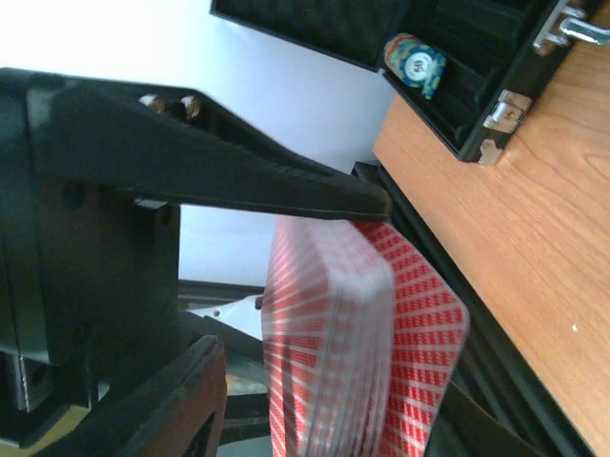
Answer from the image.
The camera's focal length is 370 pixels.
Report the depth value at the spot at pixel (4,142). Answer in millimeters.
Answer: 76
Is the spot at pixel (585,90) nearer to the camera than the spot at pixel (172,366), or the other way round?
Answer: spot at pixel (172,366)
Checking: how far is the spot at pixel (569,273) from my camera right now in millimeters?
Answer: 222
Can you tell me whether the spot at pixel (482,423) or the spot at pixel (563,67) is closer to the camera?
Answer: spot at pixel (482,423)
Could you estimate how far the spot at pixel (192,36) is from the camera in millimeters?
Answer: 441
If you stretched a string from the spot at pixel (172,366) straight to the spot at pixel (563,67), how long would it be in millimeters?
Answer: 295
